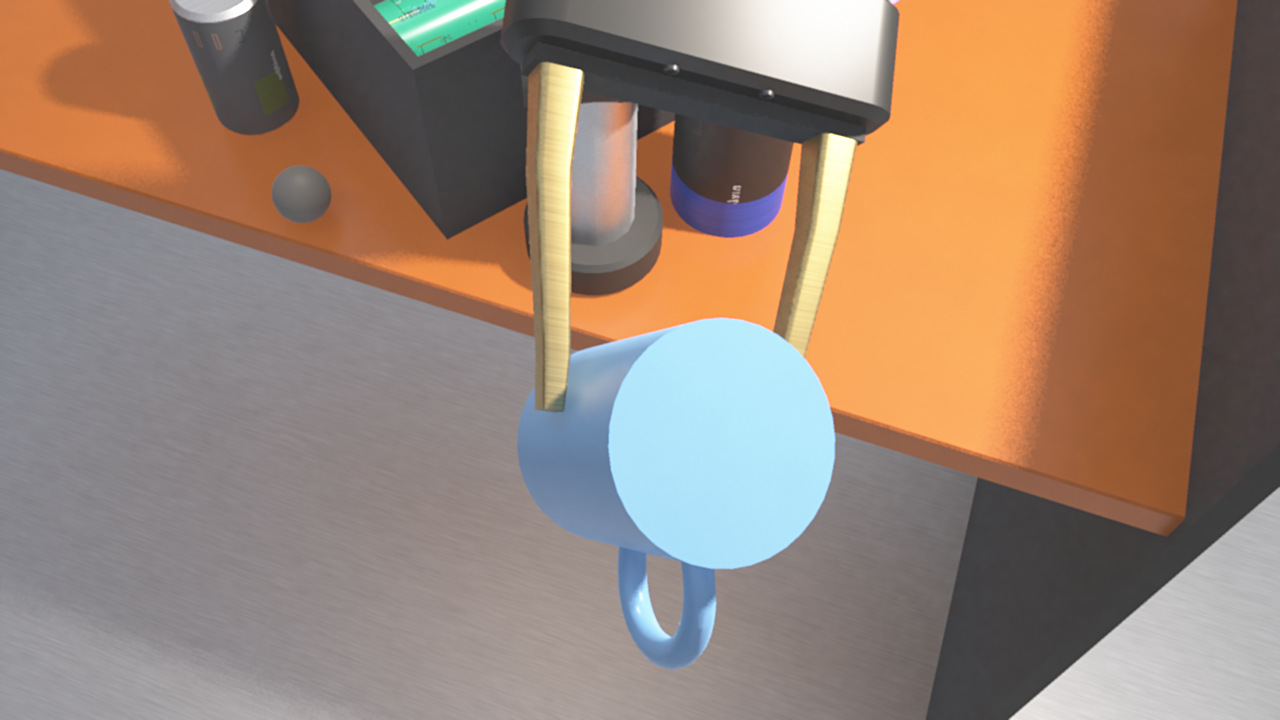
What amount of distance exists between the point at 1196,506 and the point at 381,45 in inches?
23.80

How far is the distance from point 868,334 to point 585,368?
19.16 inches

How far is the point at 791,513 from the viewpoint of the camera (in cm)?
32.0

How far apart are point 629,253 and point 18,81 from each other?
0.542 metres

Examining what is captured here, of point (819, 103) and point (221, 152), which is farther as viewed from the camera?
point (221, 152)

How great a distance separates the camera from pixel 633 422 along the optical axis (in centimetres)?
30.4

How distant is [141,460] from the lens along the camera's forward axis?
1.594 metres

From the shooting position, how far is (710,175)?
0.791 m

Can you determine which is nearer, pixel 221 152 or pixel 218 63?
pixel 218 63

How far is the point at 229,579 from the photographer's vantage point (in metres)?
1.502

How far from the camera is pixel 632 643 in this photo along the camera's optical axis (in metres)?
1.466

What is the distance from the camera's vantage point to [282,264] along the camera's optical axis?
1.784 meters

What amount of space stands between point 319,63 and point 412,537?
807 millimetres

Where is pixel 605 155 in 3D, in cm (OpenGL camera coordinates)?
(-2.2, 13.2, -71.7)

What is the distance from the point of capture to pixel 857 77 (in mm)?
372

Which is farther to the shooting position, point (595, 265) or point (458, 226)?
point (458, 226)

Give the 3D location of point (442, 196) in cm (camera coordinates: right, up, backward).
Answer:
(-14.2, 11.7, -79.9)

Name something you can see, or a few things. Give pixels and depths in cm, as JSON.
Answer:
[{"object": "mug", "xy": [683, 461], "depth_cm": 30.9}]
